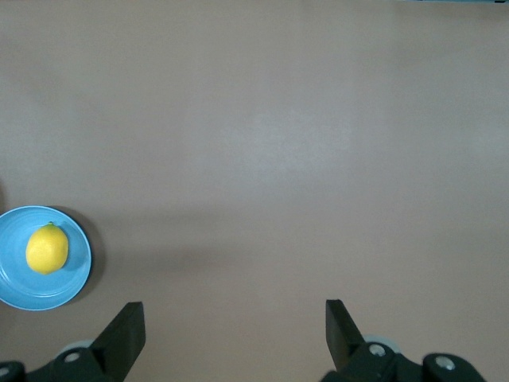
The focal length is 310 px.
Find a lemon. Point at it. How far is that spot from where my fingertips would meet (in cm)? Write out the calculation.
Where the fingertips would meet: at (236, 304), depth ≈ 16.4 cm
Lemon: at (48, 243), depth ≈ 53.5 cm
Forward = object depth - fingertip depth = 53.5 - 16.4 = 37.1 cm
Right of the fingertips ≈ -35.3 cm
Down from the fingertips ≈ 2.9 cm
Straight-line distance = √(forward² + right² + down²) = √(37.1² + (-35.3)² + 2.9²) = 51.3 cm
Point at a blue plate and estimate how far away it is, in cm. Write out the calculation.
Position in the image: (27, 290)
Edges: (45, 207), (45, 309)
Size in the image = 309 - 207 = 102 px
True size ≈ 19.4 cm
Distance from the camera = focal length · true size / size in the image = 310 · 19.4 / 102 = 59.0 cm
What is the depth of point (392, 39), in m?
0.616
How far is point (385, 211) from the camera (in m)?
0.635
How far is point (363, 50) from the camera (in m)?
0.613
